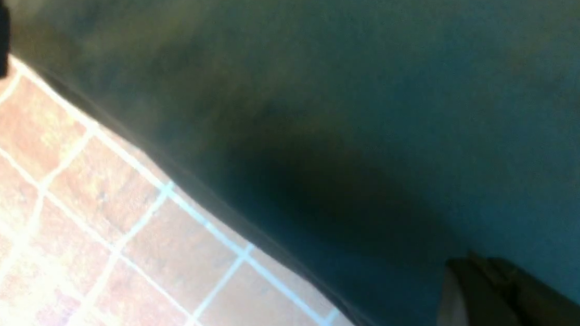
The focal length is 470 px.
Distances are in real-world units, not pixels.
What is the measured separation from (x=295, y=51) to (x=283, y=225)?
6.9 centimetres

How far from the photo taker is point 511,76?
0.163 metres

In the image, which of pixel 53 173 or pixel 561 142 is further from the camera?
pixel 53 173

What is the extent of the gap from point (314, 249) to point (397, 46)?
8.4 centimetres

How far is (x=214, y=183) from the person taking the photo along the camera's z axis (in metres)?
0.200

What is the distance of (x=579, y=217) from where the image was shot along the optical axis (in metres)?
0.161

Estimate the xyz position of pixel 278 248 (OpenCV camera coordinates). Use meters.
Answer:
(-0.005, 0.036, 0.195)

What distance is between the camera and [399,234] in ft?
0.580

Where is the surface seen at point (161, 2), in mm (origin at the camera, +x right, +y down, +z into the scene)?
(-52, -65, 193)

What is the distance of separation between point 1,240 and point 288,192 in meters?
0.169

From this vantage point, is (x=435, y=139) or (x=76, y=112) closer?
(x=435, y=139)

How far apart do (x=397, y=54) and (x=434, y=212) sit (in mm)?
60

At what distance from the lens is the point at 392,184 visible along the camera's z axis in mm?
176

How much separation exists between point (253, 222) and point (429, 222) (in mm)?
71

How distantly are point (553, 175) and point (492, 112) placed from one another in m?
0.030

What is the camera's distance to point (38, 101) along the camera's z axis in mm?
243

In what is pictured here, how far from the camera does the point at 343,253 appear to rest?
0.604 feet

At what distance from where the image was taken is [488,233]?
6.62 inches

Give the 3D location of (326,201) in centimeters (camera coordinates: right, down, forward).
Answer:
(1.4, 1.5, 18.3)

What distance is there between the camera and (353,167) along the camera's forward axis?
7.06 inches

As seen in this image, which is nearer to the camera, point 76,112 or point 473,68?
point 473,68
